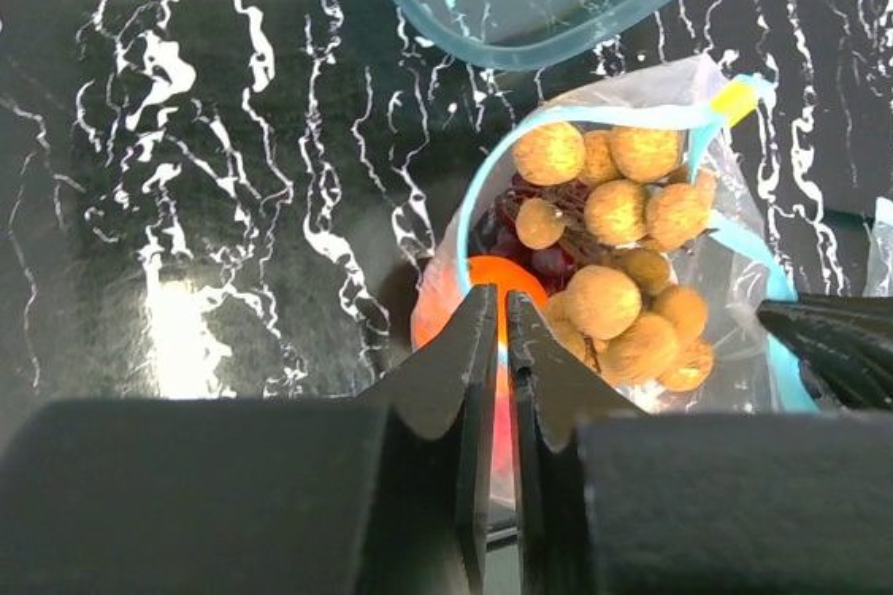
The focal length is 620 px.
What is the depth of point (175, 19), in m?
0.367
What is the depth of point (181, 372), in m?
0.358
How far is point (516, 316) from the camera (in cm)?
12.2
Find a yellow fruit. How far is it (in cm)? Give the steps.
Location: (548, 154)
Opposite edges: (518, 166), (582, 144)
Span in pixels = √((582 − 518)² + (166 − 144)²) = 68 px
Physical span ≈ 2.6 cm
Distance from the camera = focal length × physical span / span in pixels = 620 × 2.6 / 68 = 23.7 cm
